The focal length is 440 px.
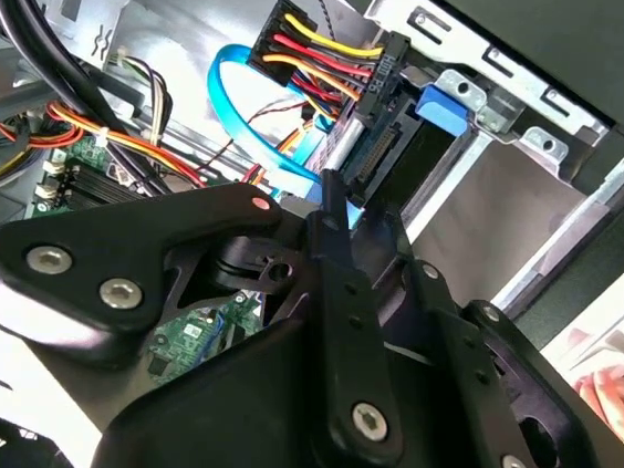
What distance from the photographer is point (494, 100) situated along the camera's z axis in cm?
13.9

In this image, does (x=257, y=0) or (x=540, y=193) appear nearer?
(x=540, y=193)

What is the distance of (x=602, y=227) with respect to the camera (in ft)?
0.465

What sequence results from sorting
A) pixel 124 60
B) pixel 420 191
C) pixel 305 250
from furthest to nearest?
pixel 124 60 > pixel 420 191 > pixel 305 250

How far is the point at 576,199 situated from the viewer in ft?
0.494

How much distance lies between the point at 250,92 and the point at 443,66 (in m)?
0.182

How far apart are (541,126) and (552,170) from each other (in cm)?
2.0

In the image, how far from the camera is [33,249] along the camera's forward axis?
0.225 feet

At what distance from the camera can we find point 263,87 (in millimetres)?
288

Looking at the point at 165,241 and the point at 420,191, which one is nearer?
the point at 165,241

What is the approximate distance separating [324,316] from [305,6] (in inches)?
9.40

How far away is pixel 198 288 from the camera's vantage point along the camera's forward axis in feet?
0.351

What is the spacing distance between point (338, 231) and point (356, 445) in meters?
0.063

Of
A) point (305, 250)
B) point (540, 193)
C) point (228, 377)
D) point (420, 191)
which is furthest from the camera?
point (540, 193)

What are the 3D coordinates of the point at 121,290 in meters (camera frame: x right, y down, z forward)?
(-0.030, 0.009, 0.069)

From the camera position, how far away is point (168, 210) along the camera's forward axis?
0.301 ft

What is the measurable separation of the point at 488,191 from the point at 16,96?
0.256 m

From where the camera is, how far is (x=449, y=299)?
0.115 m

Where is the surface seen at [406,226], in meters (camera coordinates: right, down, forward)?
(0.036, -0.003, 0.164)

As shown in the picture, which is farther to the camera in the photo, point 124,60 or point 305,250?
point 124,60

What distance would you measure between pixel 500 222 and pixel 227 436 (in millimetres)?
187

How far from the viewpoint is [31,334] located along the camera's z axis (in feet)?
0.215

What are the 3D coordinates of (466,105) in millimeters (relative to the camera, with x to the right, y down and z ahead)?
(49, -41, 139)
